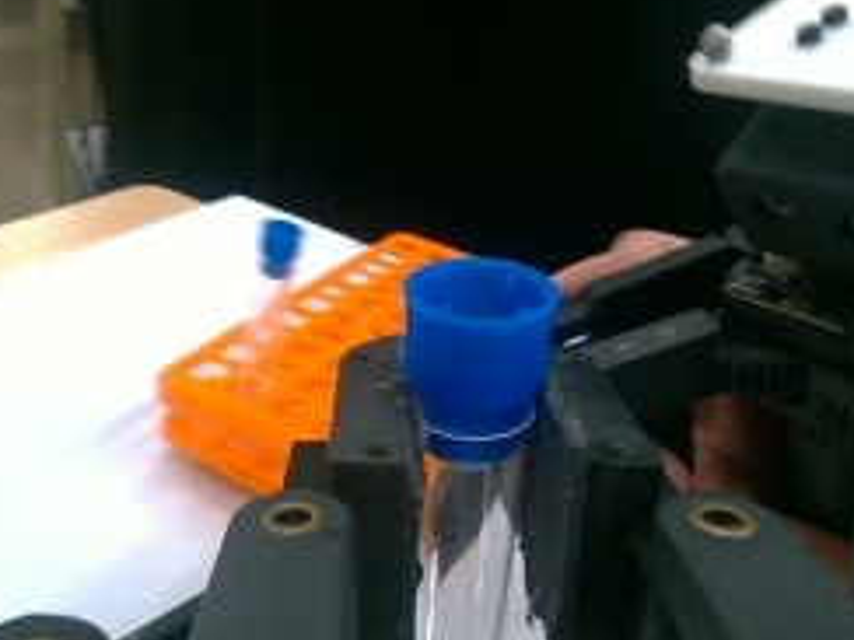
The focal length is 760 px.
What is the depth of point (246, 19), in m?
1.32
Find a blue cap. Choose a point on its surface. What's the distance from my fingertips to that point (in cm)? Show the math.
Where the fingertips would meet: pixel (448, 405), depth ≈ 11.2 cm
Blue cap: pixel (481, 347), depth ≈ 9.1 cm
Ahead = object depth − fingertip depth = 9.1 − 11.2 = -2.1 cm
Right of the fingertips ≈ 0.2 cm
Down from the fingertips ≈ -0.7 cm
Distance = √(ahead² + right² + down²) = √((-2.1)² + 0.2² + (-0.7)²) = 2.2 cm
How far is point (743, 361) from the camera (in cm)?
17.3
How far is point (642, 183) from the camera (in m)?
1.03
